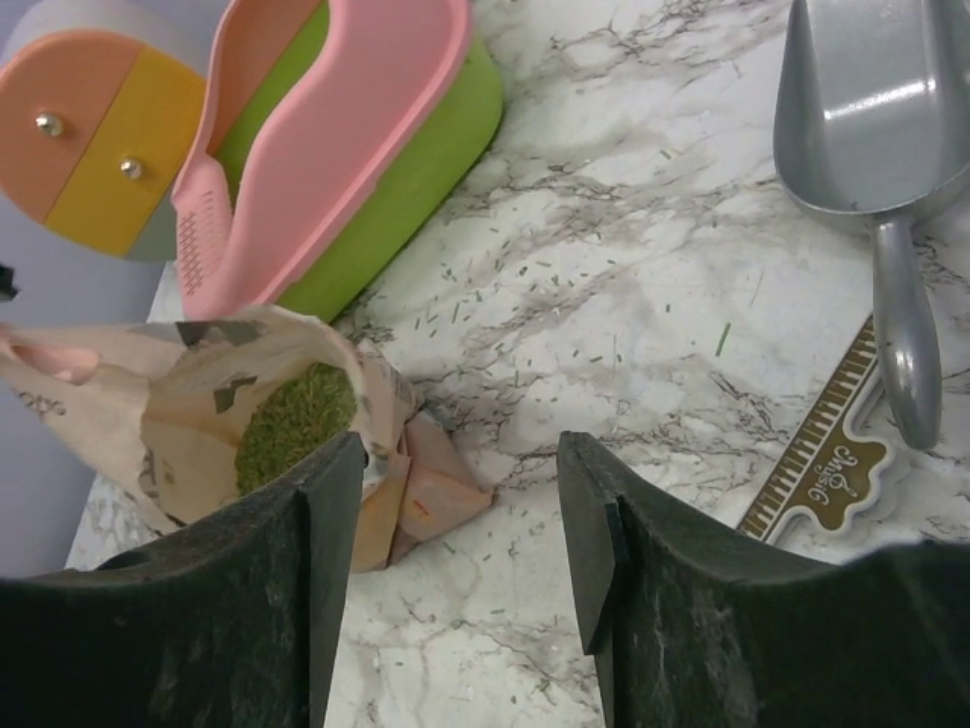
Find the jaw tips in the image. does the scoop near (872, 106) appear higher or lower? In the image, the scoop near (872, 106) appears higher than the jaw tips.
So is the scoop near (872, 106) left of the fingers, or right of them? Compared with the jaws, the scoop near (872, 106) is off to the right.
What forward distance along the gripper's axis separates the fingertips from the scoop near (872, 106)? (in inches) Ignoring sideways offset, the scoop near (872, 106) is ahead of the fingertips along the approach axis by 7.9 inches.
